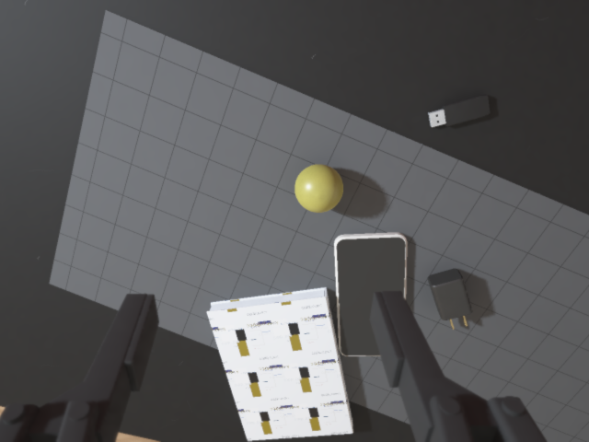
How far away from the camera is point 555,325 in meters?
0.447

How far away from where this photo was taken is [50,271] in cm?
46.1

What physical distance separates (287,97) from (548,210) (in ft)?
0.841

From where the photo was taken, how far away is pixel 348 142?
388 millimetres

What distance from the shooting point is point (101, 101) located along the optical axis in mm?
386

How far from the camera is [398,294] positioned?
0.140 metres

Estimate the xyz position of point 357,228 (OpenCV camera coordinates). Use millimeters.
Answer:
(60, 7, 420)

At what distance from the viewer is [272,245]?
1.416 feet

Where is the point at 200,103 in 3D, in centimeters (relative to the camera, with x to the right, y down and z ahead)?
(-8.5, -10.5, 38.2)

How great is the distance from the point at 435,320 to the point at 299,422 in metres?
0.194

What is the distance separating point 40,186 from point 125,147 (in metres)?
0.104

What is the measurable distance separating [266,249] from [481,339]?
9.56 inches

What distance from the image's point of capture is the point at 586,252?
41.5 centimetres

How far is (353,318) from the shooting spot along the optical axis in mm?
449
